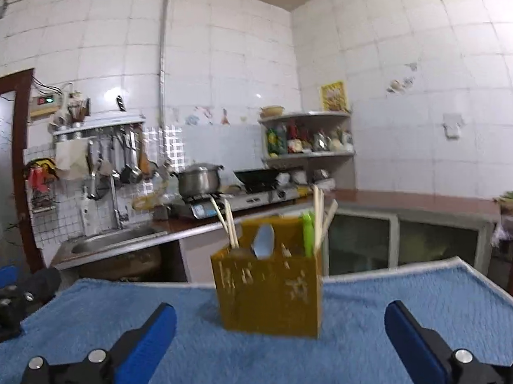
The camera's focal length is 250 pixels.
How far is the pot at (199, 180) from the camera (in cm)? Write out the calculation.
Real size ≈ 17.5 cm
Edges: (196, 163), (205, 195)
Apparent size = √((205 − 196)² + (195 − 163)²) = 33 px
Distance from the camera = focal length × real size / apparent size = 250 × 17.5 / 33 = 132.6 cm
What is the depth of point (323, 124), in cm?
199.5
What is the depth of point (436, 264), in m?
0.517
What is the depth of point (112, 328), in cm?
37.4
